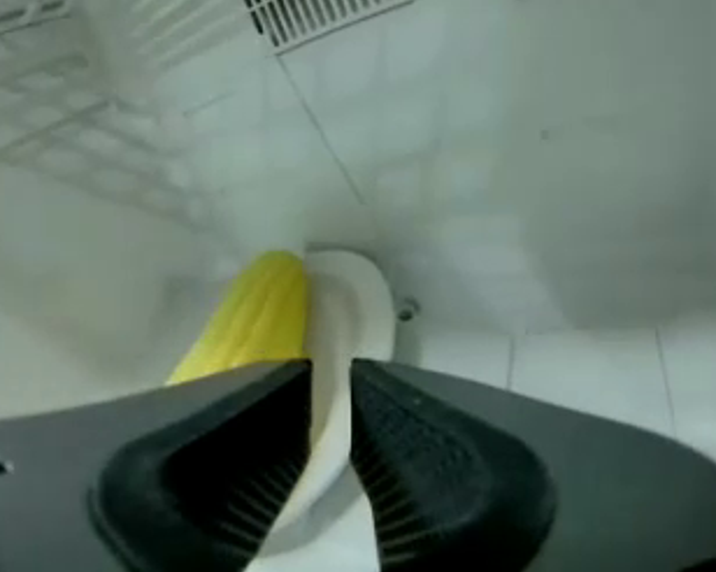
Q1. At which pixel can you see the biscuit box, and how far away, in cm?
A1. Not visible.

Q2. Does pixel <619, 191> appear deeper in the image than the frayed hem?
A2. Can't see any frayed hem.

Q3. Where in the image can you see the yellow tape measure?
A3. Not in this picture.

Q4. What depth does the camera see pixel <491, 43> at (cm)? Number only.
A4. 11.7

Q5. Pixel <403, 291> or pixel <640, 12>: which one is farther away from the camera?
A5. pixel <403, 291>

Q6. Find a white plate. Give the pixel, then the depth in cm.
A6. <347, 287>, 21.0 centimetres

